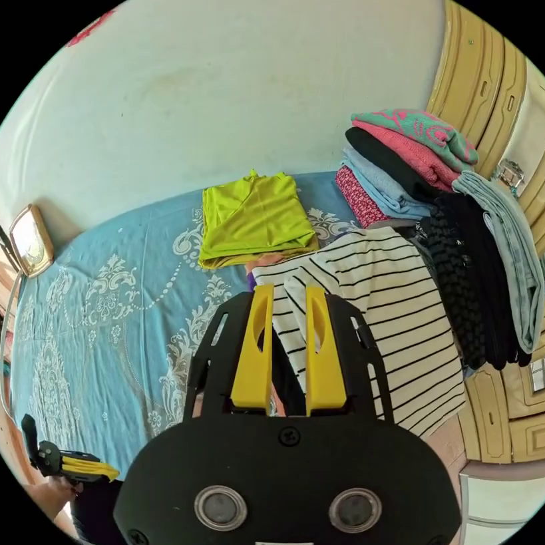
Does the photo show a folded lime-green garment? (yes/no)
yes

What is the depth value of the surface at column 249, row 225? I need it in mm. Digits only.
680

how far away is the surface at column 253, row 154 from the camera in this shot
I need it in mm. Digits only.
910

